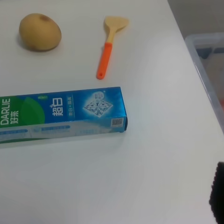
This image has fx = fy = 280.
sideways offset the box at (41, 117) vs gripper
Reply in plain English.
The left/right gap between the gripper fingers and the box at (41, 117) measures 2.8 inches to the left.
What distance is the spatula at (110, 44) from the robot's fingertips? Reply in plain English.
The gap between the jaw tips and the spatula at (110, 44) is about 17.5 inches.
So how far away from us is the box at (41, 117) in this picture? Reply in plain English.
Measured from the camera, the box at (41, 117) is 15.6 inches away.
